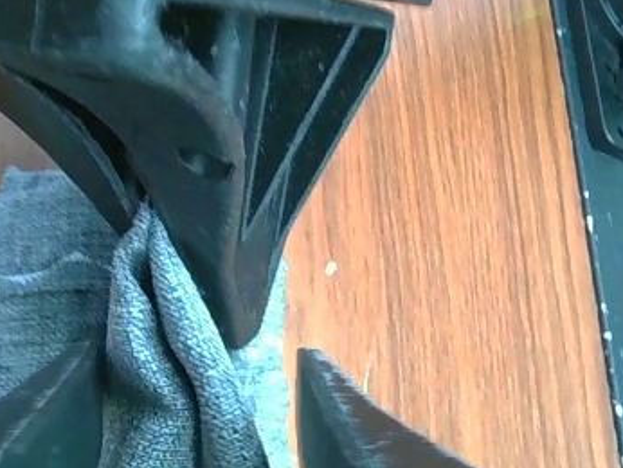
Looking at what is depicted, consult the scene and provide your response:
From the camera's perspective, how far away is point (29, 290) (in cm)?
15.3

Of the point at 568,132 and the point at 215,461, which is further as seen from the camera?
the point at 568,132

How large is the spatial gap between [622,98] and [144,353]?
0.356 metres

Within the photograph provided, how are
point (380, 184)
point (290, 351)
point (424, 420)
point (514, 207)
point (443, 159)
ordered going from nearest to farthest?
point (290, 351), point (424, 420), point (380, 184), point (443, 159), point (514, 207)

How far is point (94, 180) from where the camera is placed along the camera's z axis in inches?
4.72

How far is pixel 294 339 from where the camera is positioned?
0.753 feet

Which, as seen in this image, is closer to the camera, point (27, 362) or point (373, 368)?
point (27, 362)

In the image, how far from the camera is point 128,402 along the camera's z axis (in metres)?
0.129

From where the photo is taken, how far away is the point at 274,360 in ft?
0.605

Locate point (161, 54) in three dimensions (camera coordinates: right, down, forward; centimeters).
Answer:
(-1.4, -1.6, 6.4)

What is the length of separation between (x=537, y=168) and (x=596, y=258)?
0.053m

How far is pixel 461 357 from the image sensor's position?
277mm

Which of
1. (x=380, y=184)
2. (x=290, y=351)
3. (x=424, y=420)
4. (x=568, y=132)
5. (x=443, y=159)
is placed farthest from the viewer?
(x=568, y=132)

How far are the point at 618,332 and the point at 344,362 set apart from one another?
0.570 ft

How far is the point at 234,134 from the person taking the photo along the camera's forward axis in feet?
0.307

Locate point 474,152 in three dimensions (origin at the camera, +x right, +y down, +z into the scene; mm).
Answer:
(72, -37, 324)

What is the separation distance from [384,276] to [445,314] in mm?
33

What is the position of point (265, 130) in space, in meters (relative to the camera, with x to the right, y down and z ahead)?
(-0.009, -0.019, 0.132)

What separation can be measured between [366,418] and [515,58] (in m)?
0.309

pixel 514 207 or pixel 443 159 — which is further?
pixel 514 207

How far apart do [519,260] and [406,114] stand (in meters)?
0.083

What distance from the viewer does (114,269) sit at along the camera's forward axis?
0.419ft

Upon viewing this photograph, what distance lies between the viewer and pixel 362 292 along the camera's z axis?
0.836ft
